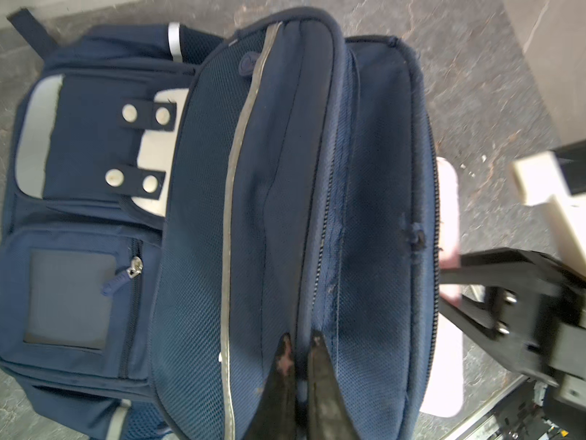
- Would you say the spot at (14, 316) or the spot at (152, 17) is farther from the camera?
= spot at (152, 17)
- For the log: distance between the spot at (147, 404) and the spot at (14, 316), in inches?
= 6.1
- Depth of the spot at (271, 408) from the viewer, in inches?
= 2.6
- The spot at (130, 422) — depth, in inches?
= 10.5
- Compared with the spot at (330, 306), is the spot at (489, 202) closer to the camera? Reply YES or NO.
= NO
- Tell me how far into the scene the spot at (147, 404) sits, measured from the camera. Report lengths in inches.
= 10.4
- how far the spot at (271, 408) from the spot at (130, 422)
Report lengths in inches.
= 11.5
